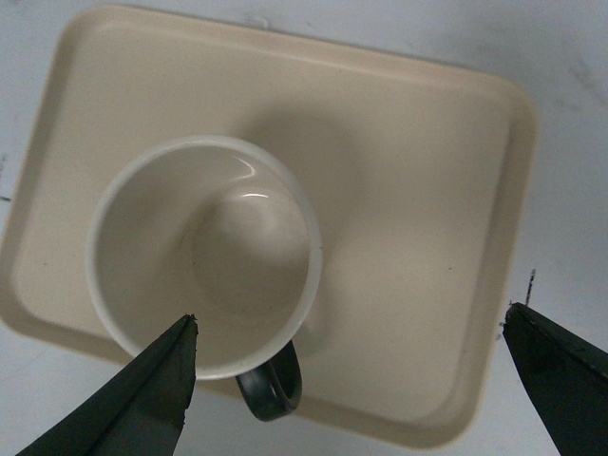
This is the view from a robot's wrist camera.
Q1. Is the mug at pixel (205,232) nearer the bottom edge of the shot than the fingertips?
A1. no

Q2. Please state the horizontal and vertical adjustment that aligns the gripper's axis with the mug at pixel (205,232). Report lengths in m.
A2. 0.069 metres to the left, then 0.048 metres down

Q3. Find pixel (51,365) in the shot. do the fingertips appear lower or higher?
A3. higher

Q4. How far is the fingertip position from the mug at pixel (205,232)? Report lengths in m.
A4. 0.153 metres

